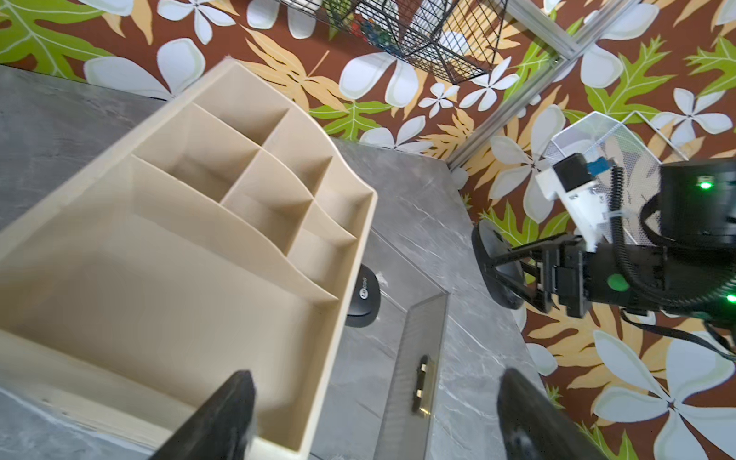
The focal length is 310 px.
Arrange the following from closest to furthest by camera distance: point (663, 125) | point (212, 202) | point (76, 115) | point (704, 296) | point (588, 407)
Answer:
point (212, 202)
point (704, 296)
point (76, 115)
point (663, 125)
point (588, 407)

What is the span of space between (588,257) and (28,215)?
15.51 inches

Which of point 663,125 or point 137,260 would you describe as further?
point 663,125

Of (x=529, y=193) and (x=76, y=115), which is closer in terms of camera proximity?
(x=76, y=115)

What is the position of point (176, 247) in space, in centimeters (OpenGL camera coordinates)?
(-12.2, -1.0, -20.0)

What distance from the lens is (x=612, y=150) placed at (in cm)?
62.7

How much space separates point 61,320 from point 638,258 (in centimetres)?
41.5

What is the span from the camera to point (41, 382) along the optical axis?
0.378 feet

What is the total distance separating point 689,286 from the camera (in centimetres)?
25.0

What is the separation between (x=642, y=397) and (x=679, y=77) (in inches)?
22.07

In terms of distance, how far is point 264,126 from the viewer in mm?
255

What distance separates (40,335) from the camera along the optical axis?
149 millimetres

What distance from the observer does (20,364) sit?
0.112 meters

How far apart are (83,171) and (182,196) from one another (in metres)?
0.043

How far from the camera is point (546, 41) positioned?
614mm

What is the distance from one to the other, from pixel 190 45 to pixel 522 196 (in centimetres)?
77.0

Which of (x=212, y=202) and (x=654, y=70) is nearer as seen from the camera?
(x=212, y=202)

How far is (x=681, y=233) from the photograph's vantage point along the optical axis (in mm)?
246

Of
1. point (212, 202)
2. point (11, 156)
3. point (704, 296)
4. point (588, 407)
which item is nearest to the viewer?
point (212, 202)

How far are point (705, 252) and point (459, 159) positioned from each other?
2.335 ft

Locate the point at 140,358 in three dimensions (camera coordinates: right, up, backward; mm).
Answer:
(-118, -62, -167)

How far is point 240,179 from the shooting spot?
19.2 centimetres

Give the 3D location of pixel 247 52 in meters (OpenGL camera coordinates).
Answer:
(-0.199, 0.276, -0.505)
